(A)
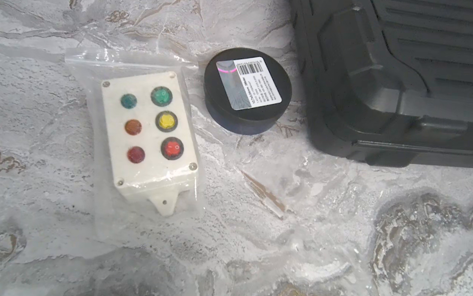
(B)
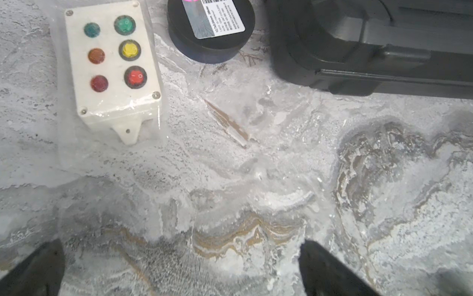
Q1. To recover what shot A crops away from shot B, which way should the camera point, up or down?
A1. down

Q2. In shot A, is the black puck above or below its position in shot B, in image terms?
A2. below

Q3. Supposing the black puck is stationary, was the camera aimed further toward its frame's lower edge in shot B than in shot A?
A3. yes

